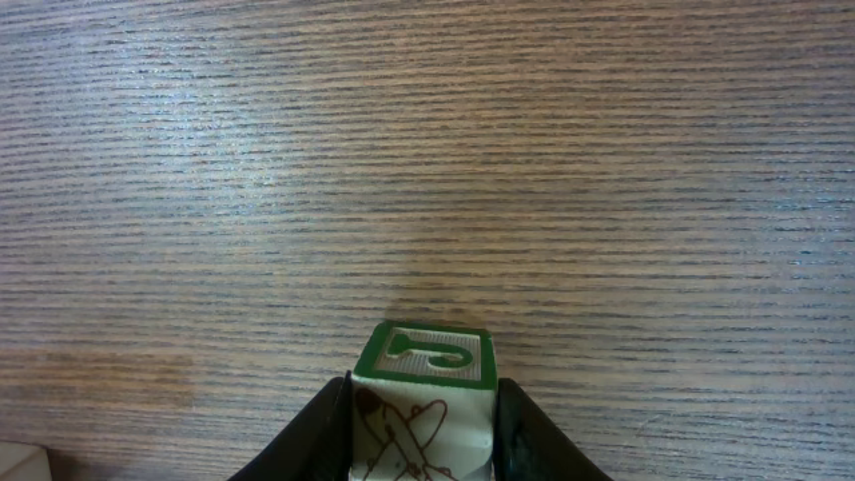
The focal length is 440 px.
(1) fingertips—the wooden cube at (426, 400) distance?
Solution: 0.01 meters
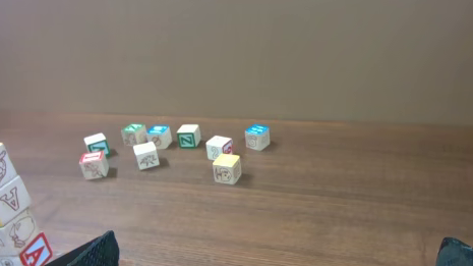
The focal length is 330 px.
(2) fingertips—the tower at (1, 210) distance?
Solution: 0.27 meters
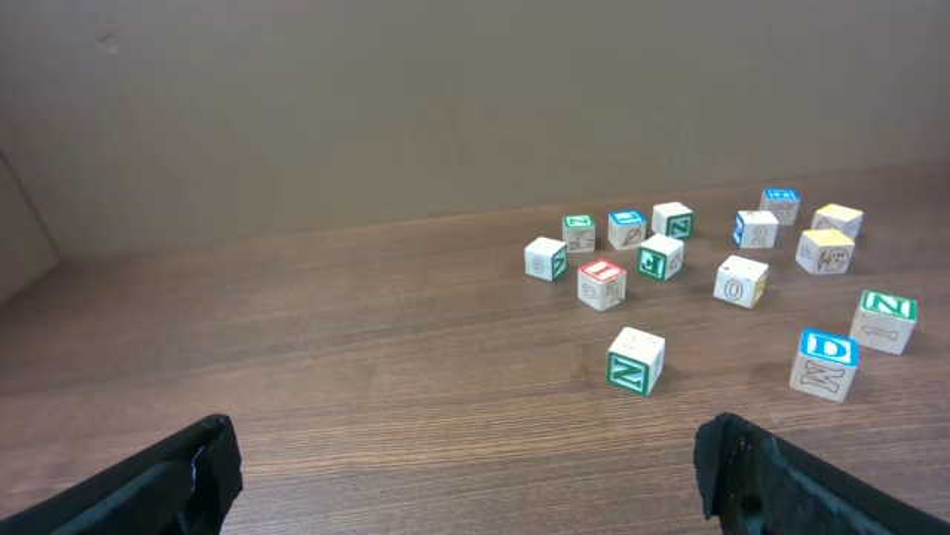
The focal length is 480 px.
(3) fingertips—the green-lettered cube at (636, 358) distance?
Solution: 0.25 meters
